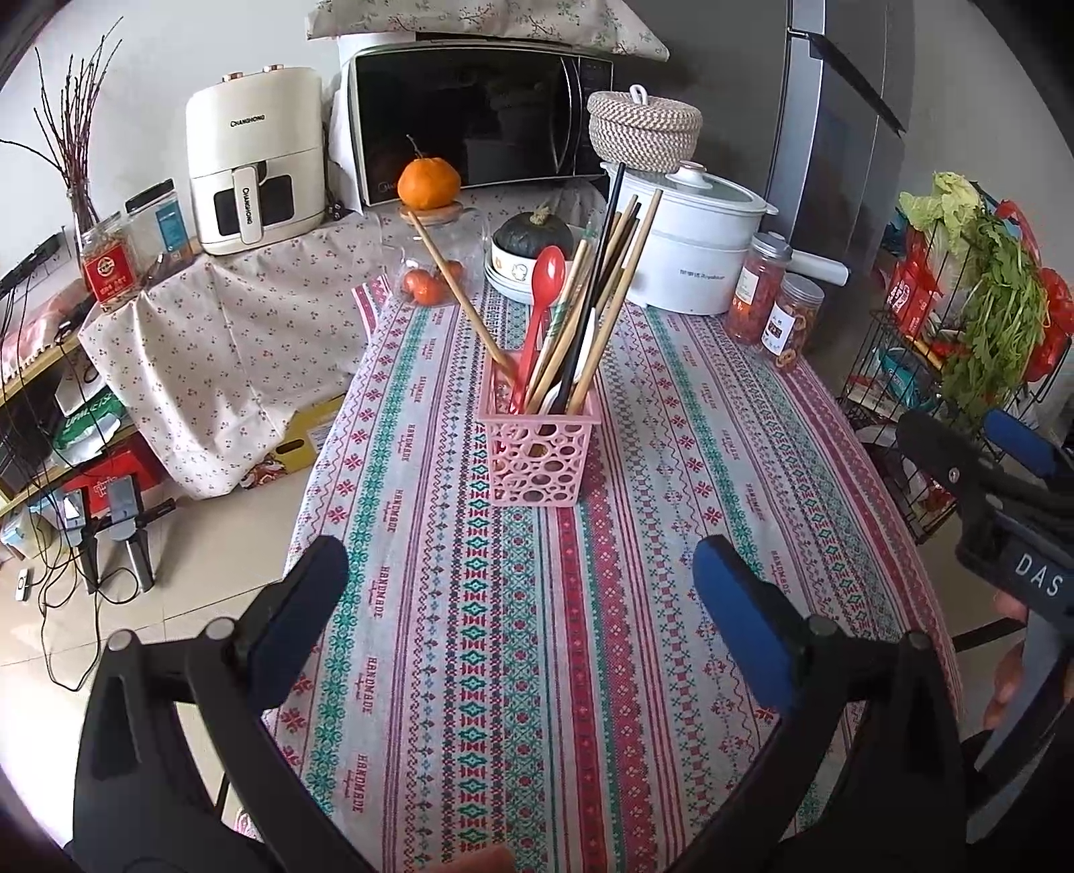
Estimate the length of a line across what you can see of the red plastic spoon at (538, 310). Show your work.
Physical span ≈ 11.2 cm
Edge pixels: (512, 393), (558, 247)
Apparent span = √((558 - 512)² + (393 - 247)²) = 153 px
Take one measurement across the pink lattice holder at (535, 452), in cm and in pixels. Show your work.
Physical span ≈ 6.8 cm
Edge pixels: (485, 429), (588, 444)
Apparent span = √((588 - 485)² + (444 - 429)²) = 104 px
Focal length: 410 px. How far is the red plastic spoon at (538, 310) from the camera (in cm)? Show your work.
Depth = focal length · physical span / apparent span = 410 · 11.2 / 153 = 30.0 cm
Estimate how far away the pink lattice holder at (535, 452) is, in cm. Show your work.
Depth = focal length · physical span / apparent span = 410 · 6.8 / 104 = 26.8 cm
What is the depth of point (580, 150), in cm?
60.5
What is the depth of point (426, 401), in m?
0.394
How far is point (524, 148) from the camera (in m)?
0.572
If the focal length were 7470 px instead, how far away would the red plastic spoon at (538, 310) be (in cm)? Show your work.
Depth = focal length · physical span / apparent span = 7470 · 11.2 / 153 = 546.8 cm
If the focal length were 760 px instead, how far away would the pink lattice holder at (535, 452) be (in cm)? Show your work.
Depth = focal length · physical span / apparent span = 760 · 6.8 / 104 = 49.7 cm
